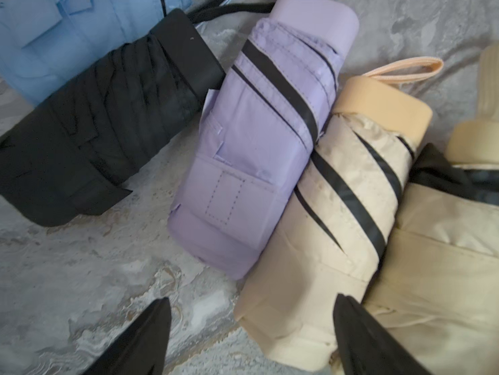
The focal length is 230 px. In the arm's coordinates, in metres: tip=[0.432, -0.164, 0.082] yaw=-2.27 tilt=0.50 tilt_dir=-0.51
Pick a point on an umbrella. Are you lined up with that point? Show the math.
Umbrella: at (322, 254)
Where the gripper would land: (259, 274)
Error right in the picture: about 0.033 m
Error up in the picture: about 0.013 m
Picture right, in the arm's axes = (cos(yaw), sin(yaw)) = (cos(-2.27), sin(-2.27)) = (-0.644, -0.765)
Picture up, in the arm's axes = (-sin(yaw), cos(yaw)) = (0.765, -0.644)
Move = error right * picture right + error up * picture up = 0.033 * (-0.644, -0.765) + 0.013 * (0.765, -0.644) = (-0.011, -0.034) m
Goal = tip + move = (0.432, -0.164) + (-0.011, -0.034) = (0.421, -0.198) m
Distance to move = sqrt((-0.011)^2 + (-0.034)^2) = 0.036 m
Lined up (within 0.02 m)? 0.036 >= 0.02, so no
